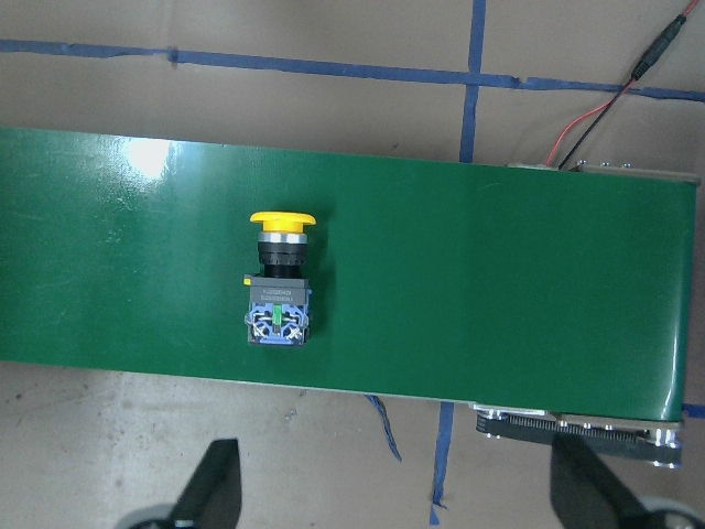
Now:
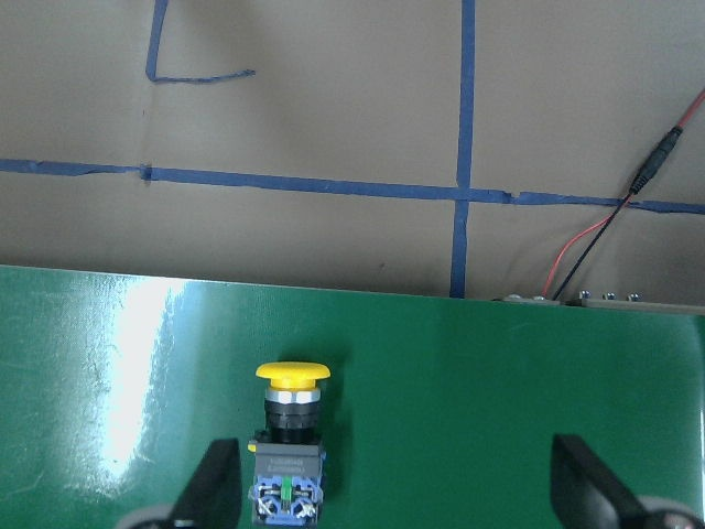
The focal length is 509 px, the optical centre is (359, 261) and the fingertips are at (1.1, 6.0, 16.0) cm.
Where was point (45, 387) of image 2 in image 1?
[63, 237]
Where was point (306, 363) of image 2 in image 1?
[296, 213]
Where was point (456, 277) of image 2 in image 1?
[465, 155]
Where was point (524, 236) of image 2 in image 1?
[530, 118]
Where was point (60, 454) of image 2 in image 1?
[79, 295]
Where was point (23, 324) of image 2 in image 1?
[40, 181]
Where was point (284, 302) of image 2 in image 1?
[276, 162]
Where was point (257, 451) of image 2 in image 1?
[251, 284]
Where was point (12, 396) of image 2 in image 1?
[35, 244]
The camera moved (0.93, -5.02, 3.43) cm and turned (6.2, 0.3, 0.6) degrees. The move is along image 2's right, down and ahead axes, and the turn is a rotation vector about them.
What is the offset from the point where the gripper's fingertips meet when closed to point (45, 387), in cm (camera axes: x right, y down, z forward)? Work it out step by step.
Match in image 1: (63, 237)
Lens distortion: small
Corrected for the turn = (63, 237) rotated by (-6.2, -0.3, -0.6) degrees = (59, 295)
Disparity in y = 295 - 387 = -92 px
Pixels from centre = 295 - 261 = 34 px
Depth = (focal length * move down - pixels from centre * move ahead) / disparity = (509 * (-5.02) - 34 * 3.43) / (-92) = (-2555.18 - 116.62) / (-92) = -2671.8 / (-92) = 29.0 cm
Right of the camera = (x - centre x) * depth / focal length = (45 - 359) * 29.0 / 509 = -17.9 cm
Down from the camera = (y - centre y) * depth / focal length = (387 - 261) * 29.0 / 509 = 7.2 cm
Offset = (right, down, depth) - fingertips = (-17.9, 7.2, 29.0) - (1.1, 6.0, 16.0) = (-19.0, 1.2, 13.0) cm
Would closing now pinch that exact spot? no
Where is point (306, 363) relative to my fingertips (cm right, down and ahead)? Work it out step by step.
Match in image 1: (296, 213)
Lens distortion: small
Corrected for the turn = (296, 213) rotated by (-6.2, -0.3, -0.6) degrees = (293, 269)
Disparity in y = 269 - 363 = -94 px
Pixels from centre = 269 - 261 = 8 px
Depth = (focal length * move down - pixels from centre * move ahead) / disparity = (509 * (-5.02) - 8 * 3.43) / (-94) = (-2555.18 - 27.44) / (-94) = -2582.62 / (-94) = 27.5 cm
Right of the camera = (x - centre x) * depth / focal length = (306 - 359) * 27.5 / 509 = -2.9 cm
Down from the camera = (y - centre y) * depth / focal length = (363 - 261) * 27.5 / 509 = 5.5 cm
Offset = (right, down, depth) - fingertips = (-2.9, 5.5, 27.5) - (1.1, 6.0, 16.0) = (-4.0, -0.5, 11.5) cm
Would closing now pinch that exact spot? no
